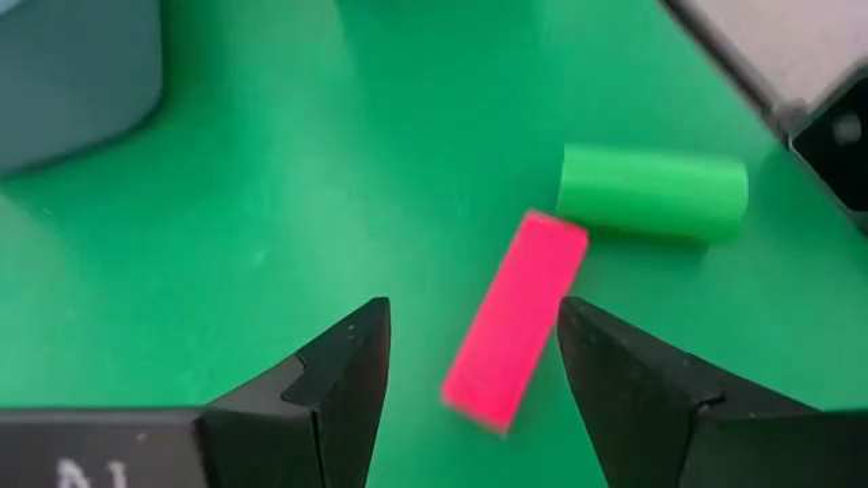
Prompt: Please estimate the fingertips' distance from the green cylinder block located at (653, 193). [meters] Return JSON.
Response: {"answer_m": 0.081}

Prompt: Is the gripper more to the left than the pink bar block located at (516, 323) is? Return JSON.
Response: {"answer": true}

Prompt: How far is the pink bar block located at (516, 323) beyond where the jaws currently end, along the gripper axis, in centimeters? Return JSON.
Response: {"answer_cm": 3.4}

